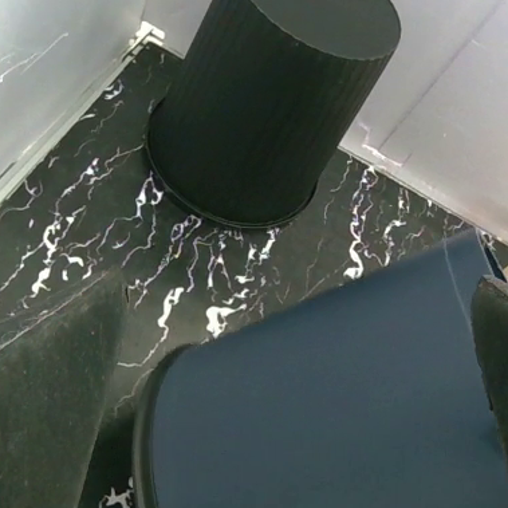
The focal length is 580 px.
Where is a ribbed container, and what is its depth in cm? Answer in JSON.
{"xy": [300, 28], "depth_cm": 52.7}
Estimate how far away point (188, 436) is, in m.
0.361
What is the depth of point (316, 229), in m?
0.767
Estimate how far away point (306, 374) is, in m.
0.353
